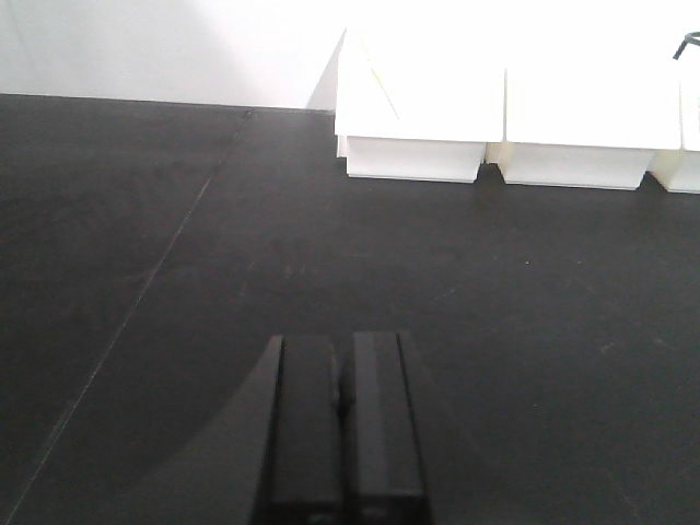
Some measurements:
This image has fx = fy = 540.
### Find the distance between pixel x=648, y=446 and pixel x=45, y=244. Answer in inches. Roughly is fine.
17 in

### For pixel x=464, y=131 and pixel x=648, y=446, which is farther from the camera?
Pixel x=464, y=131

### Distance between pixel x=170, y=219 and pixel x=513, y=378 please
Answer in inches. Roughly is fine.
12 in

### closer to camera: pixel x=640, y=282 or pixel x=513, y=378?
Pixel x=513, y=378

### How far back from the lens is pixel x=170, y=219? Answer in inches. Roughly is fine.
18 in

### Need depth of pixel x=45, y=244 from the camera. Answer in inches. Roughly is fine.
17 in

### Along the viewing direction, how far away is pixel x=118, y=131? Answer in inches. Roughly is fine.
24 in

